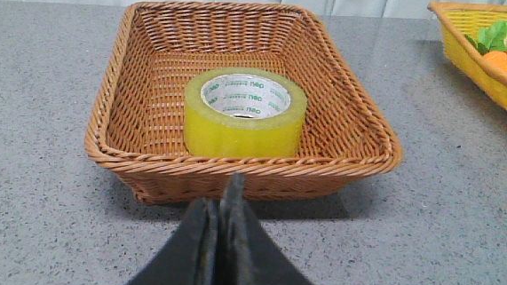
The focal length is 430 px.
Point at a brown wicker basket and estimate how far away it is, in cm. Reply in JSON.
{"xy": [142, 165], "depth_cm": 29.8}
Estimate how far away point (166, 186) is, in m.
0.33
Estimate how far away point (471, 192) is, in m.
0.40
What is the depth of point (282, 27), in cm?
58.7
